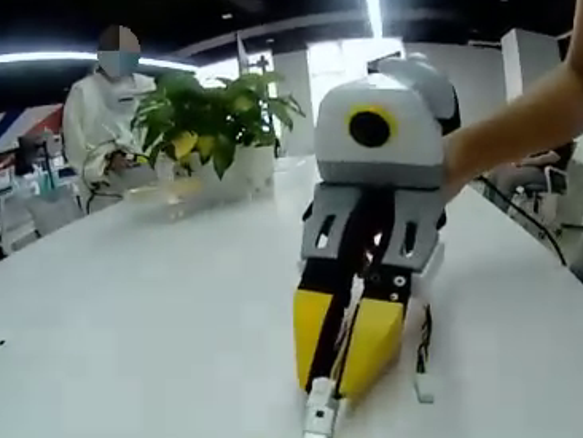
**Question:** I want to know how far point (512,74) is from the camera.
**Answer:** Looks like 3.944 metres.

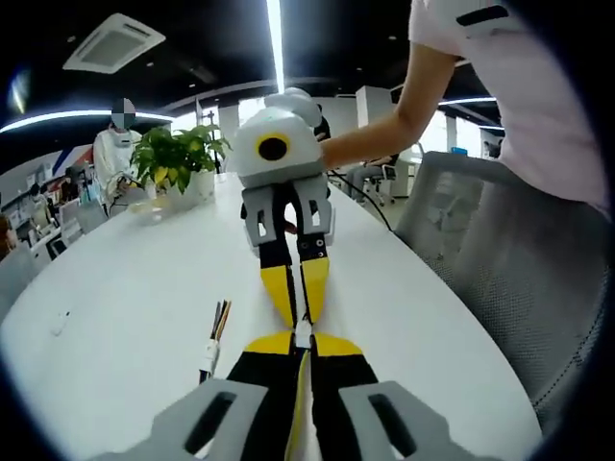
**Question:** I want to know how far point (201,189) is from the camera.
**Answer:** Looks like 0.613 metres.

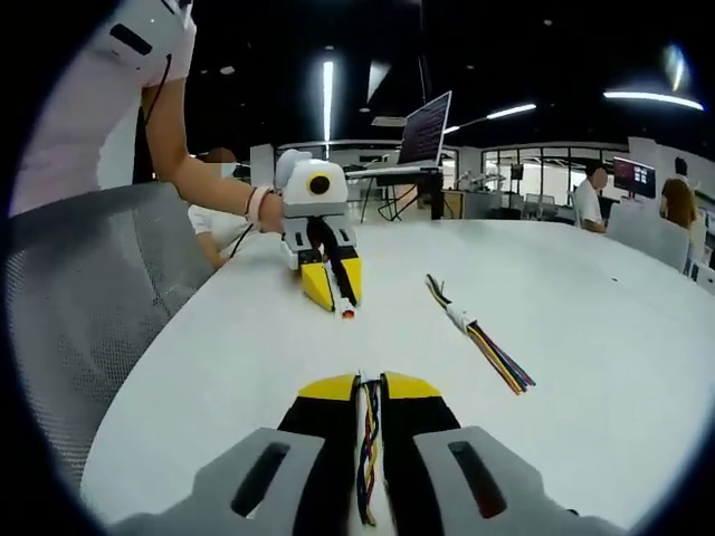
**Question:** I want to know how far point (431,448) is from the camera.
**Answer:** Looks like 0.050 metres.

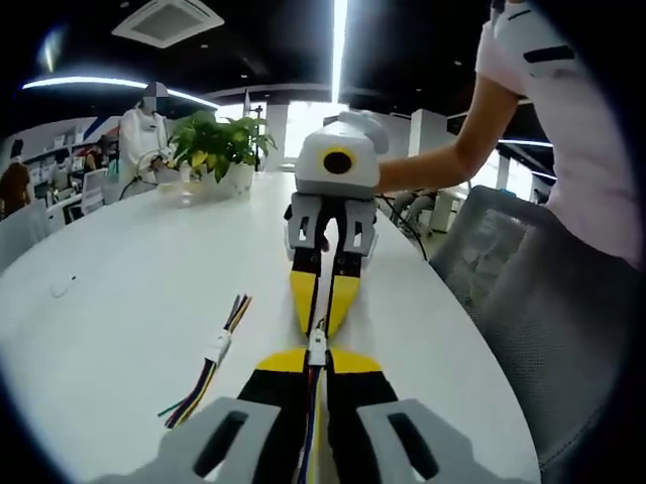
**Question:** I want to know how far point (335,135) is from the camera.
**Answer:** Looks like 0.157 metres.

